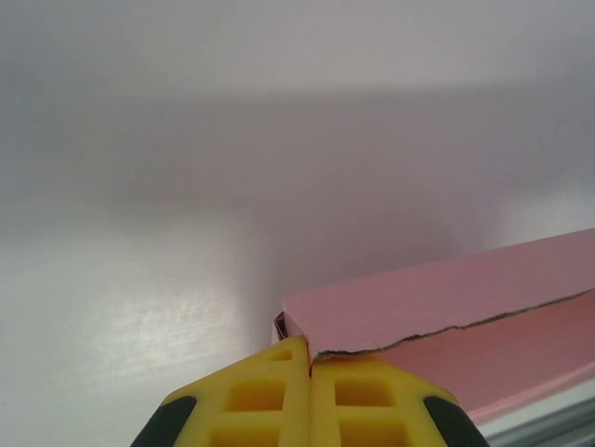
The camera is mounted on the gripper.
Who's farther from the camera here, the surface at (210, 43) or the surface at (377, 64)?
[A] the surface at (377, 64)
[B] the surface at (210, 43)
Answer: A
Looking at this photo, what's the depth of the surface at (447, 38)?
[A] 0.097 metres
[B] 0.574 metres
[C] 0.317 metres
[D] 0.175 metres
Answer: D
I'm trying to figure out if the surface at (93, 88) or the surface at (274, 294) is closer to the camera. Which?
[A] the surface at (274, 294)
[B] the surface at (93, 88)
Answer: B
I'd like the distance from the camera to the surface at (426, 148).
[A] 0.128 metres
[B] 0.063 metres
[C] 0.182 metres
[D] 0.090 metres
Answer: C
